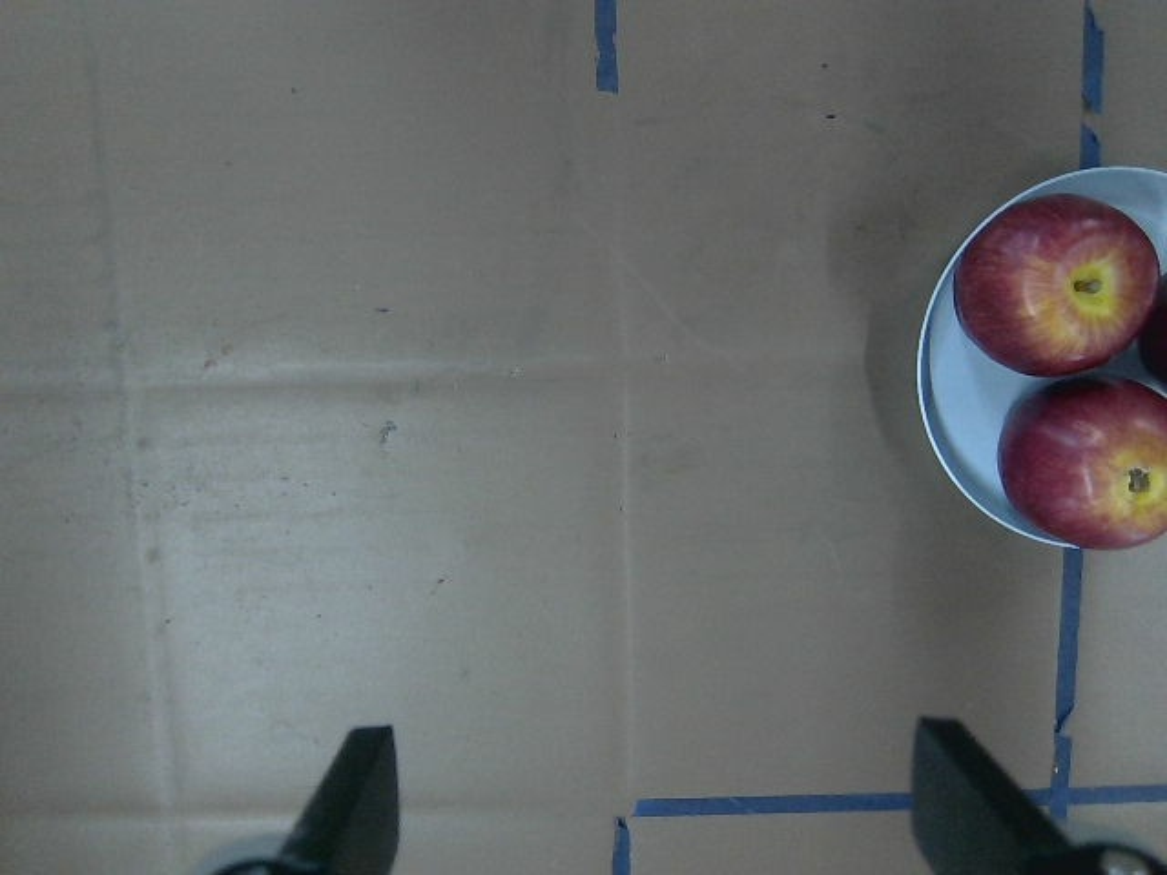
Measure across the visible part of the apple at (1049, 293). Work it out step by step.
Physical size ≈ 7.6 cm
Endpoints: (1012, 369), (1096, 201)
Size in the image = √((1096 − 1012)² + (369 − 201)²) = 188 px
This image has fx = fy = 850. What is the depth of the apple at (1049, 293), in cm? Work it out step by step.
Distance from the camera = focal length × physical size / size in the image = 850 × 7.6 / 188 = 34.4 cm
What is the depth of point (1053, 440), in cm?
37.3
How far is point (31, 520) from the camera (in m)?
0.43
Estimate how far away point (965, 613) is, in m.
0.44
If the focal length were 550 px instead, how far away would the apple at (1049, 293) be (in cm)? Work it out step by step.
Distance from the camera = focal length × physical size / size in the image = 550 × 7.6 / 188 = 22.2 cm
